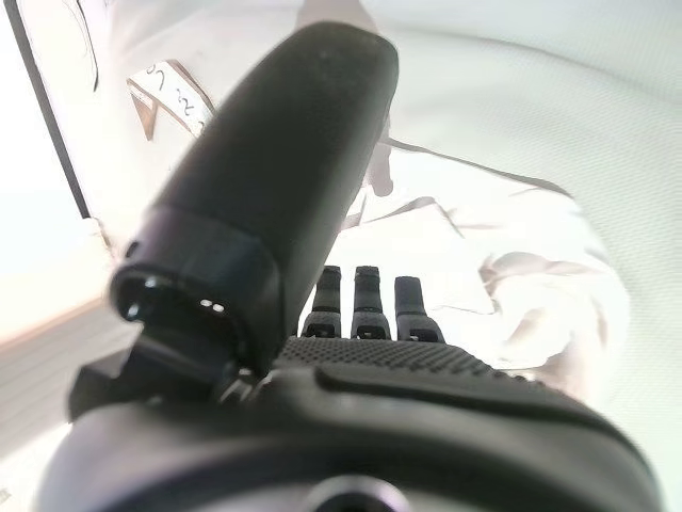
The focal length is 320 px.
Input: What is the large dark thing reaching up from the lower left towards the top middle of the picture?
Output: It is a black finger or thumb of the robot's gripper.
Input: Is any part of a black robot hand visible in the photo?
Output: Yes, a black robot hand is visible.
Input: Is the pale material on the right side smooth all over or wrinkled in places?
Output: It is wrinkled in places, with visible folds and creases.
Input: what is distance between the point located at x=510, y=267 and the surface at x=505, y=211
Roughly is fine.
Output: 5 centimetres
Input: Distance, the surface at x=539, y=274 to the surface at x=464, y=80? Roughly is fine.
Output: 19 centimetres
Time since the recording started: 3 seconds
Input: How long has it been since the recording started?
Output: It has been 3 seconds since the recording started.
